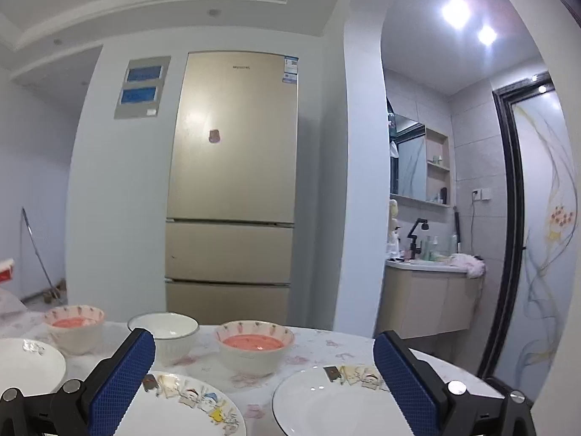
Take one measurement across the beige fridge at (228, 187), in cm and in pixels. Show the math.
Physical span ≈ 51.8 cm
Opposite edges: (169, 185), (294, 190)
Apparent span = √((294 - 169)² + (190 - 185)²) = 125 px
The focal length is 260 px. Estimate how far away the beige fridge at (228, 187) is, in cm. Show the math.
Distance from the camera = focal length · physical span / apparent span = 260 · 51.8 / 125 = 107.7 cm
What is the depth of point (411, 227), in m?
1.63
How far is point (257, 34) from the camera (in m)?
1.41
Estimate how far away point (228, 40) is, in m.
1.40
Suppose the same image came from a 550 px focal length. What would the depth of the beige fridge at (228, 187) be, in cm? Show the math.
Distance from the camera = focal length · physical span / apparent span = 550 · 51.8 / 125 = 227.9 cm
